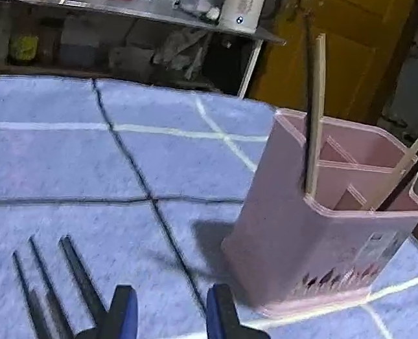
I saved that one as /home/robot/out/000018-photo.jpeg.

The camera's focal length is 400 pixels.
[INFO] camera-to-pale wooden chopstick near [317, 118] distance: 251 millimetres
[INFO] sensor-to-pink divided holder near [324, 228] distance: 271 millimetres
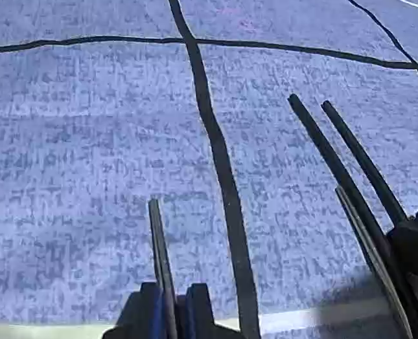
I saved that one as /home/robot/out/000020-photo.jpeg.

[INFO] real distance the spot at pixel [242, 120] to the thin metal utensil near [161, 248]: 78 millimetres
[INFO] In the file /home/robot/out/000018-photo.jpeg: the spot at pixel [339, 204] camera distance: 335 millimetres
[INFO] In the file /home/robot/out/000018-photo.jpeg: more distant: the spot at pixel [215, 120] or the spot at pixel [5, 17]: the spot at pixel [5, 17]
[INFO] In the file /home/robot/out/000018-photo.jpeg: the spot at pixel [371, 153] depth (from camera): 385 millimetres
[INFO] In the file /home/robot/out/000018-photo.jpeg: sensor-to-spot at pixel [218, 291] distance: 113 millimetres
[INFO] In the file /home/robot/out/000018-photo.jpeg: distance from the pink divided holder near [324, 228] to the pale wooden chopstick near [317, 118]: 77 millimetres
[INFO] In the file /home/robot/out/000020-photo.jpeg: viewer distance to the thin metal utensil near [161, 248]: 134 millimetres
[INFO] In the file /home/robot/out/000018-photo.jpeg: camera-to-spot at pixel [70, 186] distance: 372 millimetres
